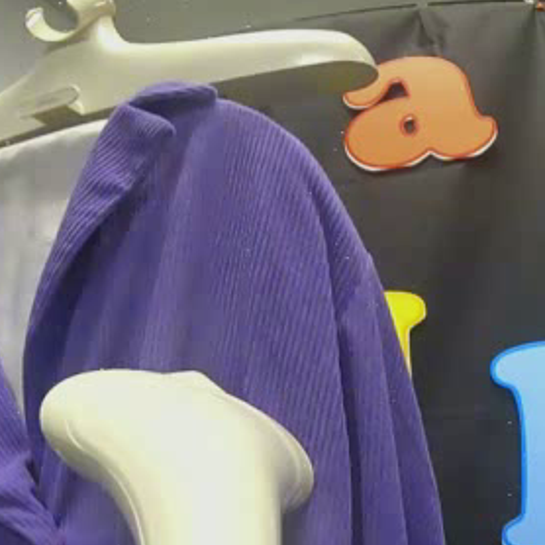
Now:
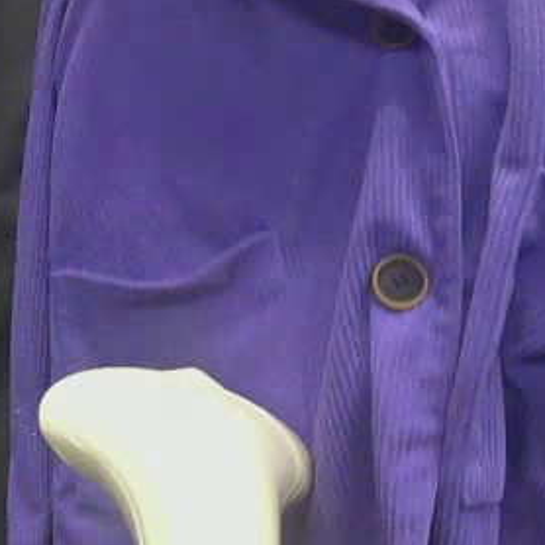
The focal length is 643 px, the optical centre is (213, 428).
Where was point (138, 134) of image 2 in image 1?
out of view
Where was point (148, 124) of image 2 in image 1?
out of view
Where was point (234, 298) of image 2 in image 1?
out of view
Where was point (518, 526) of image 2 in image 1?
out of view
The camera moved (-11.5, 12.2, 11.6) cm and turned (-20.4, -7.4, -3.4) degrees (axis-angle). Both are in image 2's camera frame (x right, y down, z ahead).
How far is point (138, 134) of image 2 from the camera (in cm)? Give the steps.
In image 1: out of view, so can't triangulate
Depth ≈ 26.4 cm
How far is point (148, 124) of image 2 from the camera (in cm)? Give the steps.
In image 1: out of view, so can't triangulate
Depth ≈ 26.0 cm
